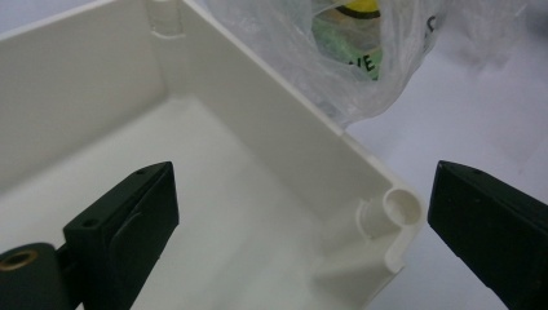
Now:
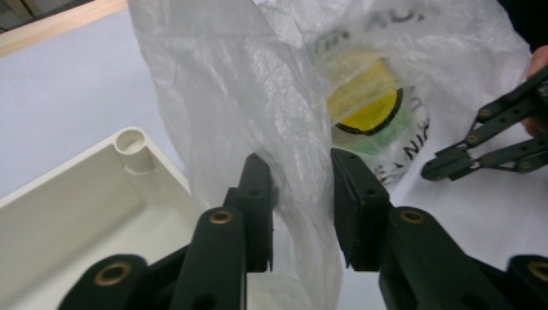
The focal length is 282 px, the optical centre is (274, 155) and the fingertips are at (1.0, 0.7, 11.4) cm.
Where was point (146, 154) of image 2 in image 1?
[176, 9]
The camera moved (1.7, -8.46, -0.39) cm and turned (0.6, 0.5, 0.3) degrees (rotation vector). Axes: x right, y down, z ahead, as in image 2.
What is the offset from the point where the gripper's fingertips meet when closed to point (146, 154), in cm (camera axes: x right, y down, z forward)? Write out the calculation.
Match in image 1: (176, 9)
Lens distortion: small
With the camera's turn undone = (176, 9) rotated by (-0.6, -0.5, -0.3) degrees = (173, 13)
Disparity in y = 13 - 154 = -141 px
Pixels from centre = 13 - 155 = -142 px
Depth = (focal length * move down - pixels from centre * move ahead) / disparity = (282 * (-8.46) - (-142) * (-0.39)) / (-141) = (-2385.72 - 55.38) / (-141) = -2441.1 / (-141) = 17.3 cm
Right of the camera = (x - centre x) * depth / focal length = (146 - 274) * 17.3 / 282 = -7.9 cm
Down from the camera = (y - centre y) * depth / focal length = (154 - 155) * 17.3 / 282 = -0.1 cm
From the fingertips = (right, down, depth) - fingertips = (-7.9, -0.1, 17.3) - (1.0, 0.7, 11.4) = (-8.9, -0.8, 5.9) cm
If I closed now, would that point be between the fingertips? no
